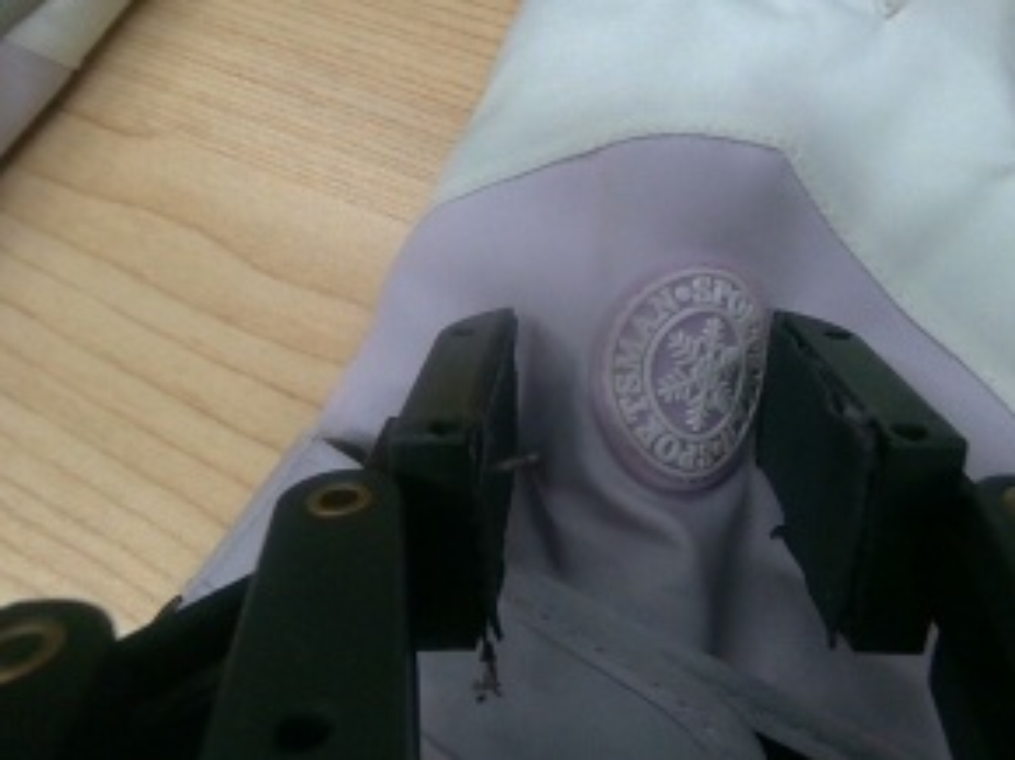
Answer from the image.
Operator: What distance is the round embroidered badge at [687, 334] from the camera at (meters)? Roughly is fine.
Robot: 0.10 m.
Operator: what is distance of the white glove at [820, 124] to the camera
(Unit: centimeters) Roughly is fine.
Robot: 11 cm.
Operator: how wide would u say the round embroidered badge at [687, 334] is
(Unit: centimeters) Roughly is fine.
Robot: 2 cm.
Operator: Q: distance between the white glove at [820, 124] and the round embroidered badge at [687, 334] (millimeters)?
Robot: 38 mm.
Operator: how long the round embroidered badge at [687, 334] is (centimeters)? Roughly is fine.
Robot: 3 cm.
